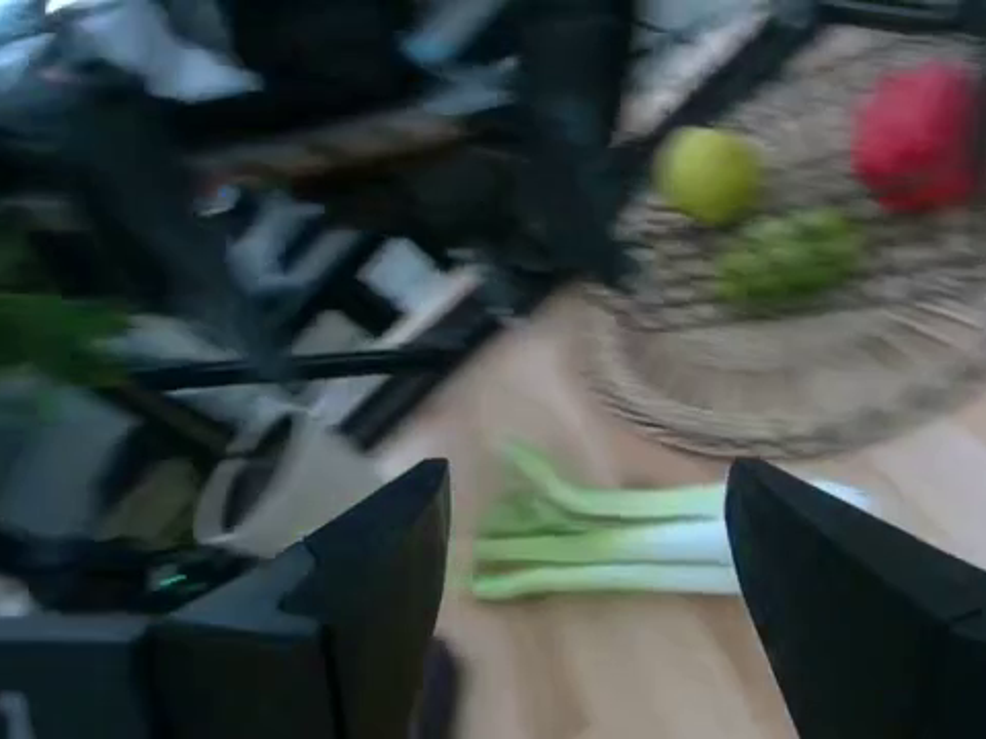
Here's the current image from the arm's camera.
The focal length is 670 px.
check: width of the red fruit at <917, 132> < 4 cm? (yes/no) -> no
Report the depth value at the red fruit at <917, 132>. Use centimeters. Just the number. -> 38.9
